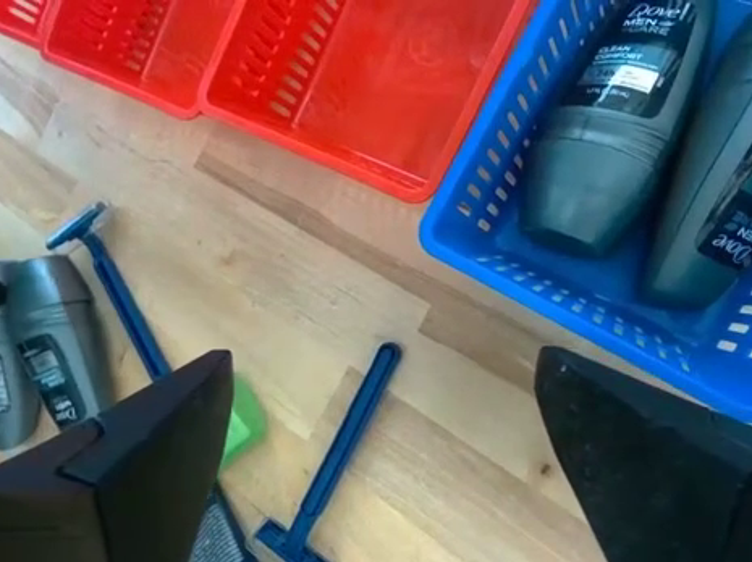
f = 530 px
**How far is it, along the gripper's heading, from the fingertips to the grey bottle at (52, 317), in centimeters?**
15.9 cm

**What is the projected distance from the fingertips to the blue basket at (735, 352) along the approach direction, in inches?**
2.2 in

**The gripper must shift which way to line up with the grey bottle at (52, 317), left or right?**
left

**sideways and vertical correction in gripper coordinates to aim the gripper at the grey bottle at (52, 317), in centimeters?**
16.7 cm to the left, then 5.7 cm down

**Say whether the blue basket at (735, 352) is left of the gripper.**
no

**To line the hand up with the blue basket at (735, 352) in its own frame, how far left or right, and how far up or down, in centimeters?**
11.6 cm to the right, then 2.3 cm down

